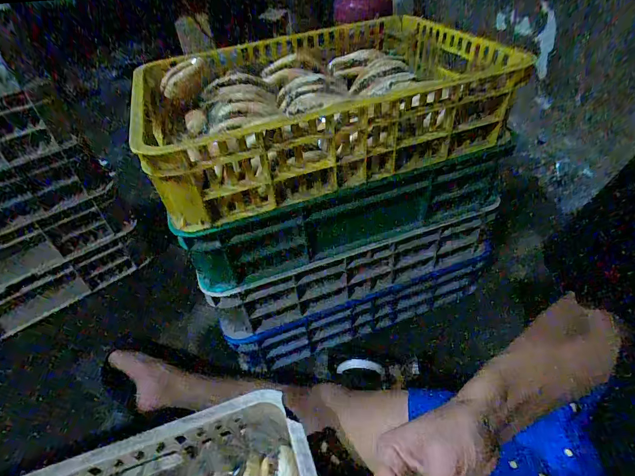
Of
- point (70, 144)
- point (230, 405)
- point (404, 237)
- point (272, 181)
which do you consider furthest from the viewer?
point (70, 144)

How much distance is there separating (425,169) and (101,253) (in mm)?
943

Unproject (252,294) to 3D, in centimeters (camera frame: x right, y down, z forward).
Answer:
(-11.6, 10.0, 63.9)

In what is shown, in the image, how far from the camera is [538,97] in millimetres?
606

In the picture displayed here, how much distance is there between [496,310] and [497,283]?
0.262 ft

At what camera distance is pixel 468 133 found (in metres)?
0.60

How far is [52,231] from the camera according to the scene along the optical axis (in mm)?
954

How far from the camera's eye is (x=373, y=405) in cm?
52.8

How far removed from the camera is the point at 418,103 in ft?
1.70

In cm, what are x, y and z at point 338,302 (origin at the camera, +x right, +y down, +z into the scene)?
(4.3, 13.2, 73.9)

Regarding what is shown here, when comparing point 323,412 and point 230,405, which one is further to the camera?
point 323,412

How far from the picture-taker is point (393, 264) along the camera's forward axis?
0.72 meters

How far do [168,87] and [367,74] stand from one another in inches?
15.77

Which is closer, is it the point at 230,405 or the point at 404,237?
the point at 230,405

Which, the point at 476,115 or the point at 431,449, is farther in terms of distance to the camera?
the point at 476,115

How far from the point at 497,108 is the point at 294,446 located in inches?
22.87

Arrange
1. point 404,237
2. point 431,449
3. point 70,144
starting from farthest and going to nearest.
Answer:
point 70,144
point 404,237
point 431,449

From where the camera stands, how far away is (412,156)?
591mm

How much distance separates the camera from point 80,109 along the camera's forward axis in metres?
0.83

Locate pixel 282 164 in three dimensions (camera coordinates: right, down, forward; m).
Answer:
(-0.050, -0.105, 0.516)

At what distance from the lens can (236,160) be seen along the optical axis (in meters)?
0.49

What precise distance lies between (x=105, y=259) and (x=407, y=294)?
34.38 inches

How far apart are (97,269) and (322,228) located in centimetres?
81.1
